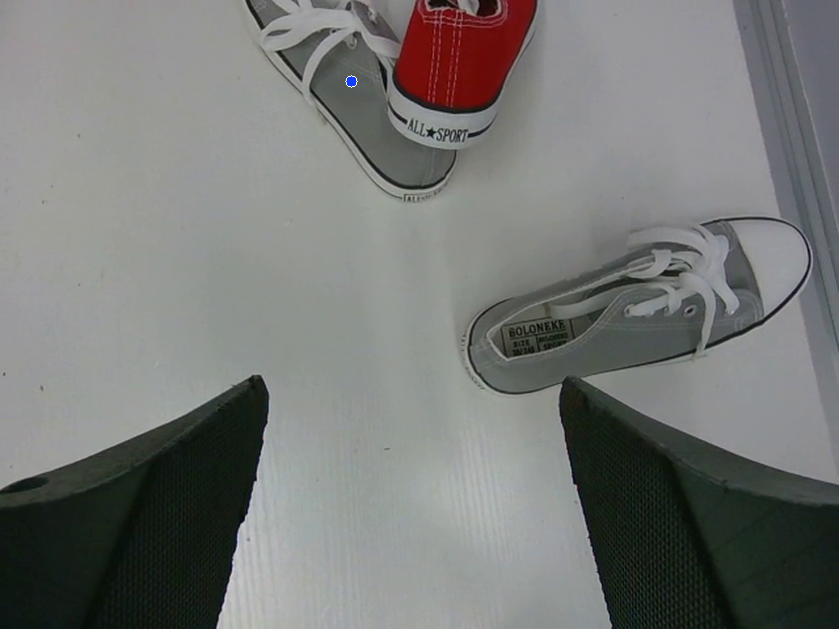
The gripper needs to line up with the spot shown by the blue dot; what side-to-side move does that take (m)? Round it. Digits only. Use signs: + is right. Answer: -0.04
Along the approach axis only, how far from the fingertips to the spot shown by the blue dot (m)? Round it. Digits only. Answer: 0.27
